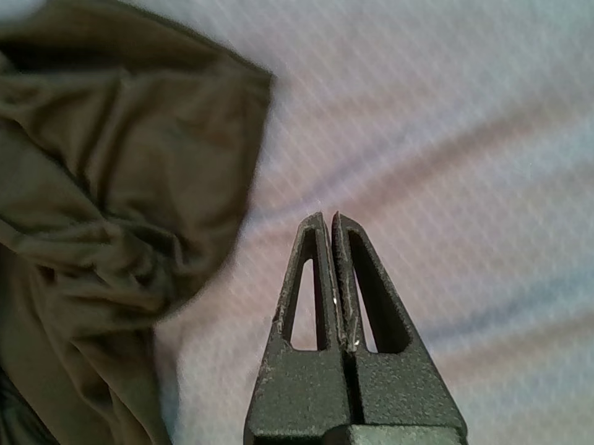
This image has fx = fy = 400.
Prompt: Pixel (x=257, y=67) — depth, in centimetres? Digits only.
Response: 24.6

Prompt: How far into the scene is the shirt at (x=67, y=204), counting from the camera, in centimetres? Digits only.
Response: 27.1

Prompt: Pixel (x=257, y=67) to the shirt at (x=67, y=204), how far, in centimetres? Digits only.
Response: 15.9

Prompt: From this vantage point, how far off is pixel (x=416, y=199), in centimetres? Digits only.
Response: 23.0

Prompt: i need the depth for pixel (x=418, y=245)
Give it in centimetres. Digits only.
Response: 23.2

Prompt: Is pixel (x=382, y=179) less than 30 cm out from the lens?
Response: Yep

